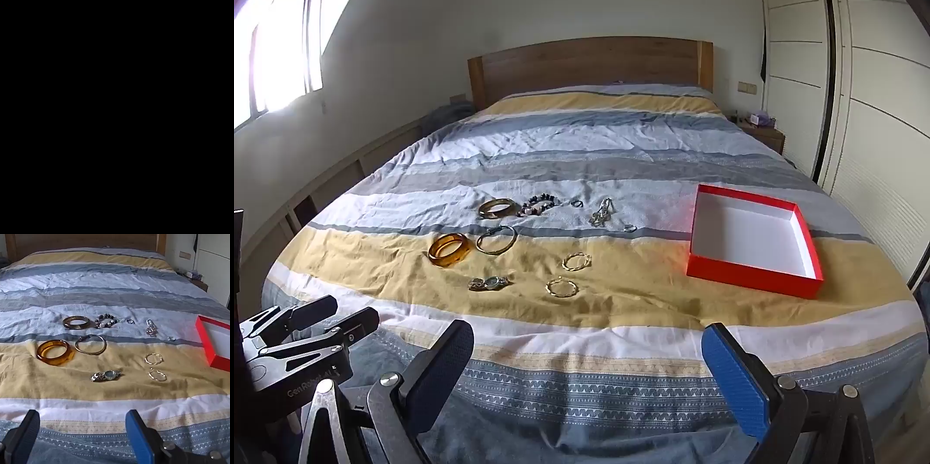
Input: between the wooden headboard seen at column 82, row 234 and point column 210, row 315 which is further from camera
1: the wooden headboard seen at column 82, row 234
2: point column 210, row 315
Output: 1
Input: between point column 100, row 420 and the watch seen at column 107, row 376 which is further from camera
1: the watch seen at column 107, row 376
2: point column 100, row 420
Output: 1
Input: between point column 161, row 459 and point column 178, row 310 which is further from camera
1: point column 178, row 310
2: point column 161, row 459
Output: 1
